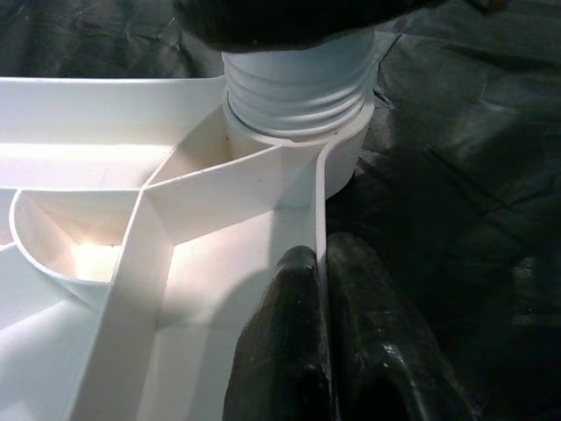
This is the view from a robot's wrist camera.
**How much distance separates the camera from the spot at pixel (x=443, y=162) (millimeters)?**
153 millimeters or so.

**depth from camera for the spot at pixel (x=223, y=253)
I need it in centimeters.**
The camera is 13.9 centimeters from the spot at pixel (x=223, y=253).

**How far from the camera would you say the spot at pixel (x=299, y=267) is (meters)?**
Roughly 0.075 meters.

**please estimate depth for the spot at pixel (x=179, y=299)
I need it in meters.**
0.129 meters from the camera.

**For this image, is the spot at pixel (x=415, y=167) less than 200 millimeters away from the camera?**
yes

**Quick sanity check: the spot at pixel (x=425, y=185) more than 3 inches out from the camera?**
yes

